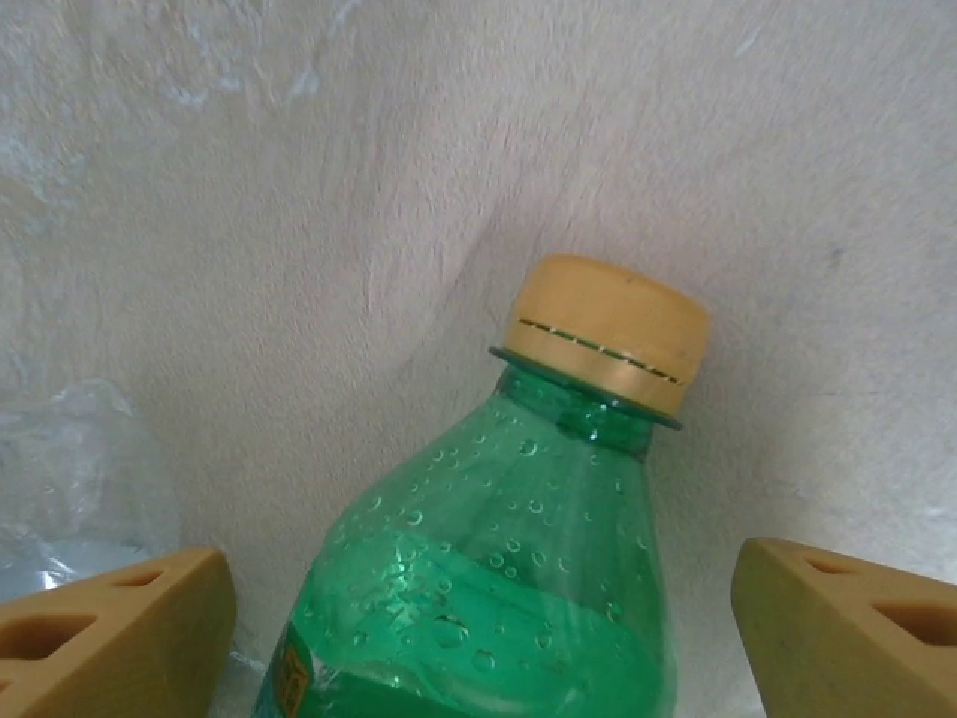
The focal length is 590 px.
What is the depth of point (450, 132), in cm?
11.2
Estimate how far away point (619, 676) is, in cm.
7.6
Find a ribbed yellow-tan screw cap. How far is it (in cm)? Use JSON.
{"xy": [606, 332], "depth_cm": 8.1}
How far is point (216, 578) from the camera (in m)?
0.09
